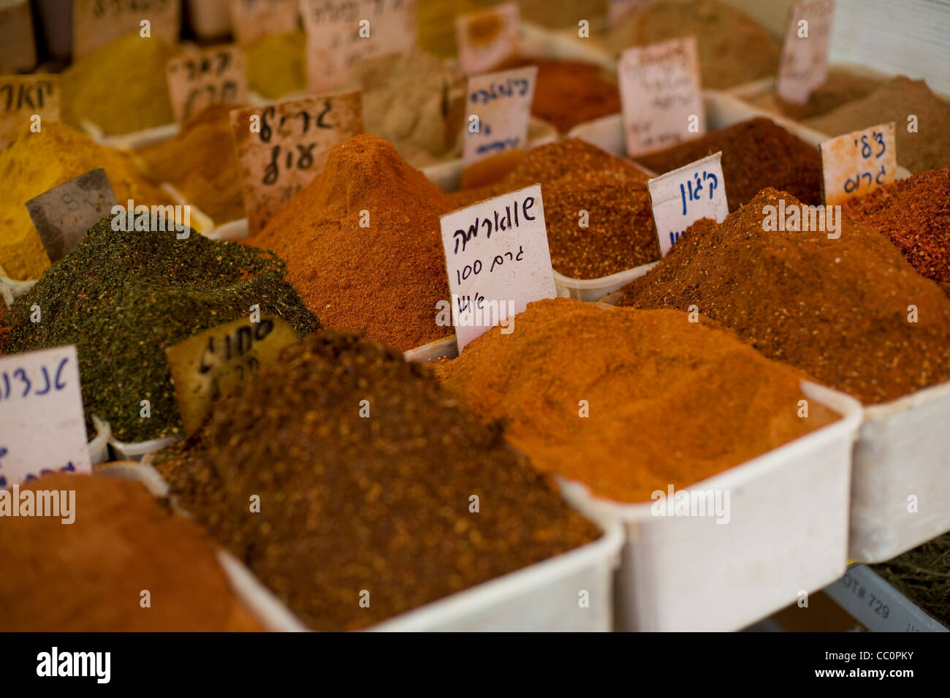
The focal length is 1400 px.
<question>Which one is closer up, the white plastic container at (744, 547) or the handwritten price tag at (496, 260)?
1. the handwritten price tag 2. the white plastic container</question>
<answer>2. the white plastic container</answer>
<question>Let me know the depth of pixel (131, 541).
1. 47.7 cm 2. 77.3 cm</question>
<answer>2. 77.3 cm</answer>
<question>Looking at this photo, what's the depth of the brown coarse spice at (364, 486)?
1. 36.8 cm 2. 161.9 cm 3. 77.2 cm</question>
<answer>3. 77.2 cm</answer>
<question>How far away does the tan spice mound at (630, 395) sit from the point where this was shot?
1. 40.6 cm 2. 88.3 cm 3. 192.1 cm</question>
<answer>2. 88.3 cm</answer>
<question>how far between the handwritten price tag at (496, 260) and the brown coarse spice at (364, 486)
1. 26.8 cm 2. 13.9 cm 3. 52.0 cm</question>
<answer>1. 26.8 cm</answer>
<question>Give the depth of pixel (50, 504) relative to the camera.
1. 80.8 cm 2. 37.1 cm</question>
<answer>1. 80.8 cm</answer>
